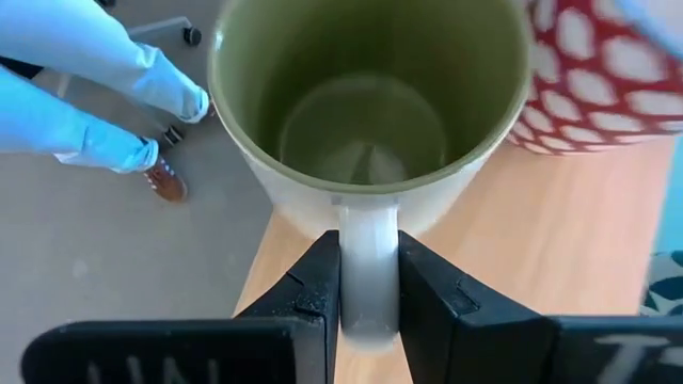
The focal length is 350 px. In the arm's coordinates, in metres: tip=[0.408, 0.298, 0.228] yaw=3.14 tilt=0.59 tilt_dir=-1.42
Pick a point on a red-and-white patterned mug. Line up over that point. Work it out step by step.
Red-and-white patterned mug: pixel (592, 74)
Spot straight below the gripper: (371, 250)
Gap right in the picture: about 0.075 m
Gap up in the picture: about 0.057 m
Picture right, in the arm's axes = (cos(yaw), sin(yaw)) = (cos(3.14), sin(3.14)) = (-1.000, 0.002)
Picture up, in the arm's axes = (-sin(yaw), cos(yaw)) = (-0.002, -1.000)
Move = gap right * picture right + gap up * picture up = 0.075 * (-1.000, 0.002) + 0.057 * (-0.002, -1.000) = (-0.075, -0.057) m
Target = tip + move = (0.408, 0.298) + (-0.075, -0.057) = (0.333, 0.241) m
Length of the move = sqrt((-0.075)^2 + (-0.057)^2) = 0.094 m
Lined up to begin with (within 0.02 m)? 0.094 >= 0.02, so no
